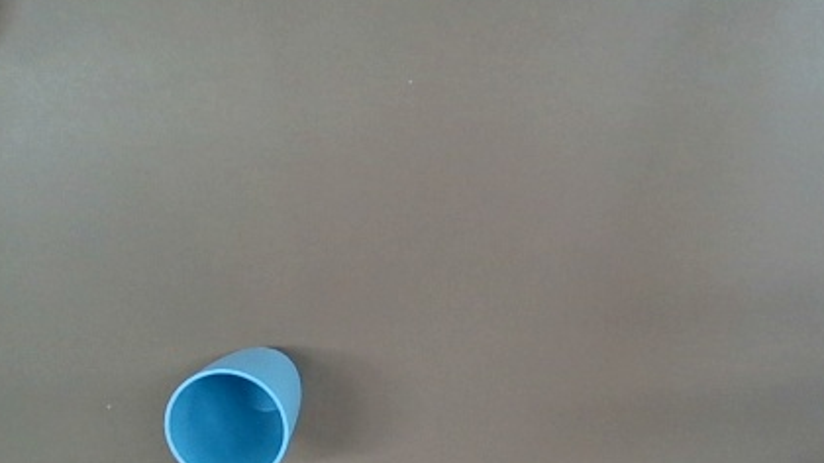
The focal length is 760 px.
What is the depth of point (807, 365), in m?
0.574
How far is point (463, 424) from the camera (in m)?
0.583
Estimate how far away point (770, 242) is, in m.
0.555
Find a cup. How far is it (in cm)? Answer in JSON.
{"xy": [234, 412], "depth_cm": 55.4}
